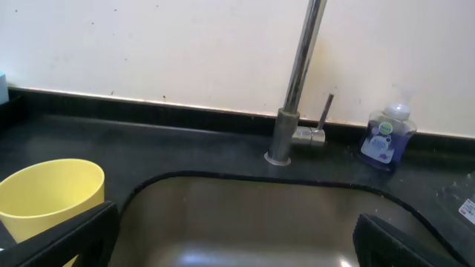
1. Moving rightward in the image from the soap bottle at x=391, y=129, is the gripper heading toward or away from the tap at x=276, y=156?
away from
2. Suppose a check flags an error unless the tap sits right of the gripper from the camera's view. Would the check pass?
yes
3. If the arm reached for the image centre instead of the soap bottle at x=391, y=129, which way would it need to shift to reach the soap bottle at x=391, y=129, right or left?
right
